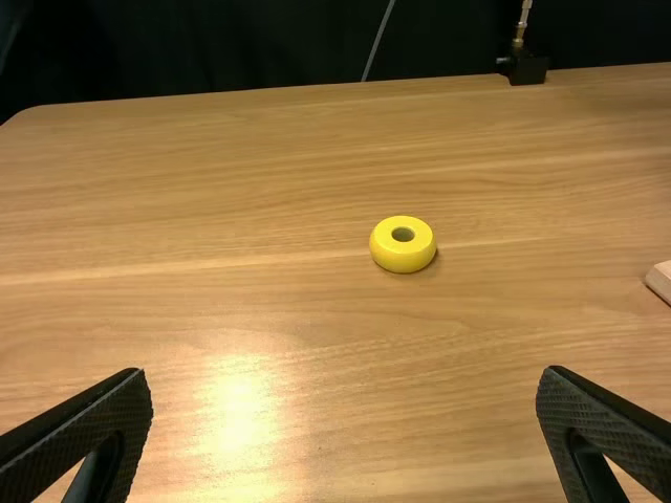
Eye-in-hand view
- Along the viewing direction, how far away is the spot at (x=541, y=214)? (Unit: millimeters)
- 338 mm
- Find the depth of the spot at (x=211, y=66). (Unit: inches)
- 27.0 in
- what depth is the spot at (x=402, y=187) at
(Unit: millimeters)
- 378 mm
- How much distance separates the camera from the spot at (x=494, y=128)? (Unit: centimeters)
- 45.5 cm
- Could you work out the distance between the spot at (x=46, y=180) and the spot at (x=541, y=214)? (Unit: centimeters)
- 47.2 cm
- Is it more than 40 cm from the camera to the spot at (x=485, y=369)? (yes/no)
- no
